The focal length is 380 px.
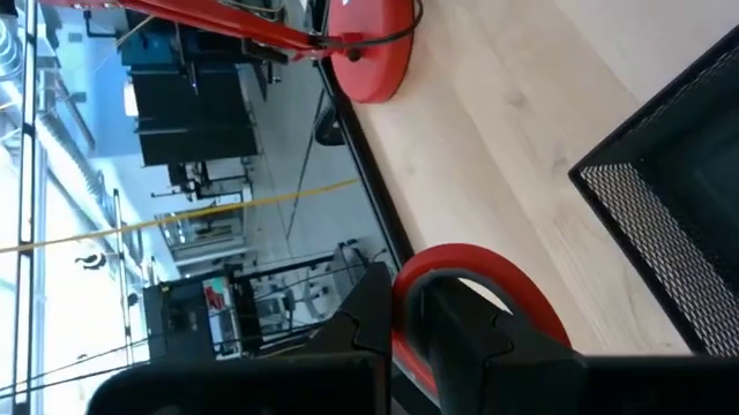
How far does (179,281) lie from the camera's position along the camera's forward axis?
235.6cm

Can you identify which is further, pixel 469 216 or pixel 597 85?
pixel 469 216

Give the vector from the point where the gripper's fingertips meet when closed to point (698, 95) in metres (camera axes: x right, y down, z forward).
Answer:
(0.116, -0.064, 0.034)

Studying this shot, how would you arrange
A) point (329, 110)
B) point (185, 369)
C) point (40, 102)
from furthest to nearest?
1. point (40, 102)
2. point (329, 110)
3. point (185, 369)

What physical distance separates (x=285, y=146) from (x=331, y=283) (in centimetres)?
177.4

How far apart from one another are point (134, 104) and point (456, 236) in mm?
5132

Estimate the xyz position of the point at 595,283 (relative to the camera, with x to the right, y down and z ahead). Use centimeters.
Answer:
(12.4, 4.0, 20.7)

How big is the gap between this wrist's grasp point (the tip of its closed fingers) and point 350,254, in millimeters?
2666

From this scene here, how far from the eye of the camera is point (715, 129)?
146mm

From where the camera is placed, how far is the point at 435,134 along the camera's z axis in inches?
12.43

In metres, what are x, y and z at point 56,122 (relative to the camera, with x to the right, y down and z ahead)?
(-3.325, -0.940, 3.889)

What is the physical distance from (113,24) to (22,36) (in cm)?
101.6

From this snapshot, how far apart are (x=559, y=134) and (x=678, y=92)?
6.8 centimetres

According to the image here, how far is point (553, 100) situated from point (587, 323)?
130 millimetres

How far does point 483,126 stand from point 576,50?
8.0 cm

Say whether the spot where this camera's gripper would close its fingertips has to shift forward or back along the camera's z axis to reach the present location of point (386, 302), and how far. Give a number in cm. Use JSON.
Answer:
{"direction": "back", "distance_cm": 3.0}

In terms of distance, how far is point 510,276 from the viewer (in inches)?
3.40

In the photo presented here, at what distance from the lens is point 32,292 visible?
300.2 cm

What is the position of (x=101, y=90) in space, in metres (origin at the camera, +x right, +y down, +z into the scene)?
(-3.103, -1.393, 4.232)

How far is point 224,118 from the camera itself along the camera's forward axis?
4920 millimetres

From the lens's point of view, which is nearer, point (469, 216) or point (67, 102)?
point (469, 216)

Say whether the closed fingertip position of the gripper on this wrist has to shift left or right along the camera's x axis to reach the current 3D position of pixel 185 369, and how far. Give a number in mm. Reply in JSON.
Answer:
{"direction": "left", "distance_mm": 28}

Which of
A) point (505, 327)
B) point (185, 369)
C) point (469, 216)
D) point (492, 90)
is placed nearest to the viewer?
point (185, 369)

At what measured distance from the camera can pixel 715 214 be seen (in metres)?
0.151

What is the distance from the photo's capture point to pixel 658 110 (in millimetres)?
151

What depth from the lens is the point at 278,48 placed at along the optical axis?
0.320 m
